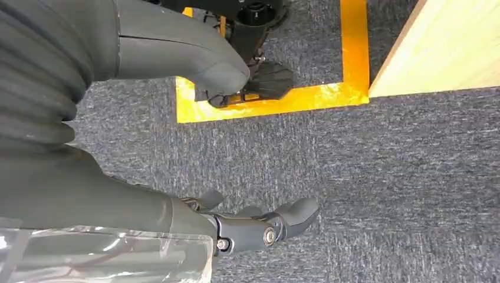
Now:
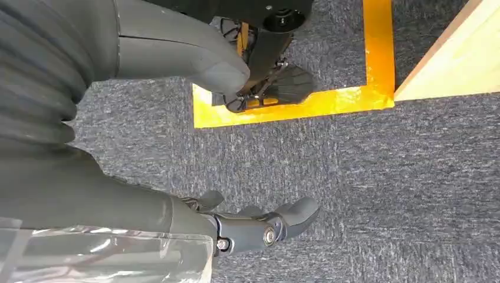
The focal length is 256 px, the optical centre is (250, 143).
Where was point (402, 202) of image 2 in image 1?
[376, 194]
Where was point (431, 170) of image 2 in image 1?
[403, 163]
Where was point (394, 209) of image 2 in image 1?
[368, 201]
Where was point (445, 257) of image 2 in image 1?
[414, 245]
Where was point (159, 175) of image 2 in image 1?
[142, 170]
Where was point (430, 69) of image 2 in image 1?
[396, 64]
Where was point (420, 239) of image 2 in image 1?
[391, 228]
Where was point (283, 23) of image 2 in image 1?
[257, 17]
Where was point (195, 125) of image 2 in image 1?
[178, 120]
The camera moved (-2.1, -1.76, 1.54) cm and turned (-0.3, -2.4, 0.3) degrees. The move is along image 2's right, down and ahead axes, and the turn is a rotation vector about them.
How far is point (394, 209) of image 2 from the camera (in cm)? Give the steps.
Match in image 1: (368, 201)
Lens distortion: small
With the camera's turn undone = (368, 201) rotated by (0.3, 2.4, -0.3) degrees = (381, 200)
Parallax in x = 381 - 394 = -13 px
Pixels from centre = 381 - 250 = 131 px
Depth = (focal length · move right - pixels from centre · move ahead) / parallax = (256 · (-2.1) - 131 · 1.54) / (-13) = (-537.6 - 201.74) / (-13) = -739.34 / (-13) = 56.9 cm
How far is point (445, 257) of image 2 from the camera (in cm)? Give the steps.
Match in image 1: (414, 245)
Lens distortion: small
With the camera's turn undone = (414, 245) rotated by (0.3, 2.4, -0.3) degrees = (430, 245)
Parallax in x = 430 - 445 = -15 px
Pixels from centre = 430 - 250 = 180 px
Depth = (focal length · move right - pixels from centre · move ahead) / parallax = (256 · (-2.1) - 180 · 1.54) / (-15) = (-537.6 - 277.2) / (-15) = -814.8 / (-15) = 54.3 cm
